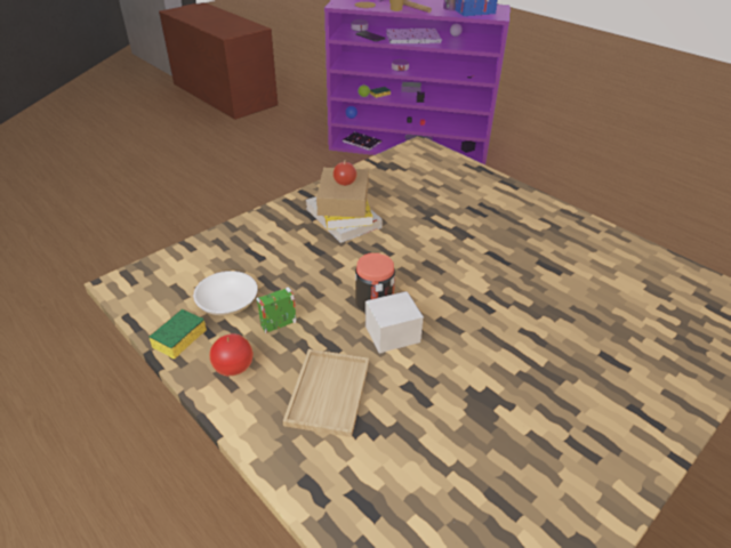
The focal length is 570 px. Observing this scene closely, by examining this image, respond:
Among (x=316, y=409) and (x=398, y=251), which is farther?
(x=398, y=251)

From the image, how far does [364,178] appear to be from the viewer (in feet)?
4.883

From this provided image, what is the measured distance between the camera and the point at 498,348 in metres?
1.175

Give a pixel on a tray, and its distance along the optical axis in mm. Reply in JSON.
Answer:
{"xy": [327, 393], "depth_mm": 1076}

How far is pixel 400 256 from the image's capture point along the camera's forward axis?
1409 millimetres

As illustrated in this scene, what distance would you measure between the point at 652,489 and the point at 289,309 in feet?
2.425

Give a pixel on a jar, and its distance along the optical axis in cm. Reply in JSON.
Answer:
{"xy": [374, 279], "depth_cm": 118.3}

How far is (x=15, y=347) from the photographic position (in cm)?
197.8

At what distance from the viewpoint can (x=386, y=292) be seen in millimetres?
1213

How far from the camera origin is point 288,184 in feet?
9.333

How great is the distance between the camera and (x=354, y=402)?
1061mm

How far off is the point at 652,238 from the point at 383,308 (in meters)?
1.875

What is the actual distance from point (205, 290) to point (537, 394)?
0.740 meters

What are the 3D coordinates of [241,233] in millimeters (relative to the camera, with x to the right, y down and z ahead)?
(-322, -105, 1474)

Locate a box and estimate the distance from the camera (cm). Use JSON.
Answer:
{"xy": [342, 196], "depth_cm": 141.8}

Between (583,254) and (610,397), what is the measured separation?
0.456 metres

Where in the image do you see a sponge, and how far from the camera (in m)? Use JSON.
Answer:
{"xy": [177, 333], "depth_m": 1.145}

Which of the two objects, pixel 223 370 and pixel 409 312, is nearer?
pixel 223 370

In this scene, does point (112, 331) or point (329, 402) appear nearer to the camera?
point (329, 402)

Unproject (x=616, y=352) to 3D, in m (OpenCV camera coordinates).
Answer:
(0.518, 0.162, 1.172)

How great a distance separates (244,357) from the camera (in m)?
1.075
